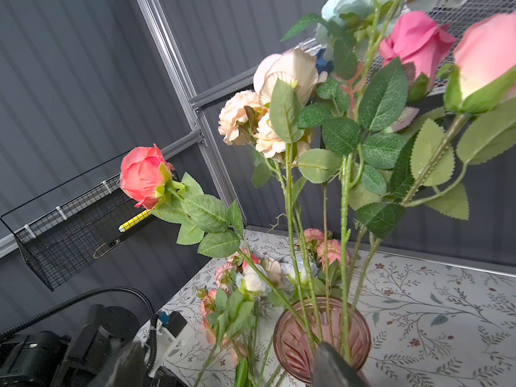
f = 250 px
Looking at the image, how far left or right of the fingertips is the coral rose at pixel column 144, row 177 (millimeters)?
left 100
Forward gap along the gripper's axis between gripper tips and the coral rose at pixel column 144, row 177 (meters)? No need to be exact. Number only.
0.23
